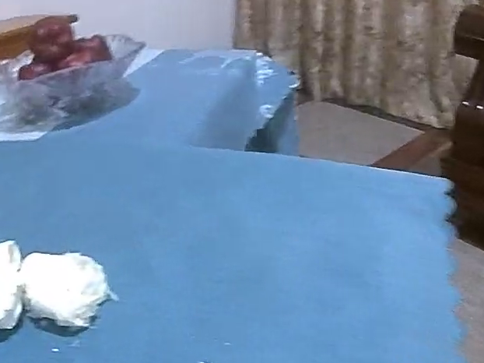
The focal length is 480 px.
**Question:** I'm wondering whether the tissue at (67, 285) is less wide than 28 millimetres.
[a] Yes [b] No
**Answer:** [b]

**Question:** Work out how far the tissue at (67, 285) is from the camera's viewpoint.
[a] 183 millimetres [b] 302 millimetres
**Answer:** [b]

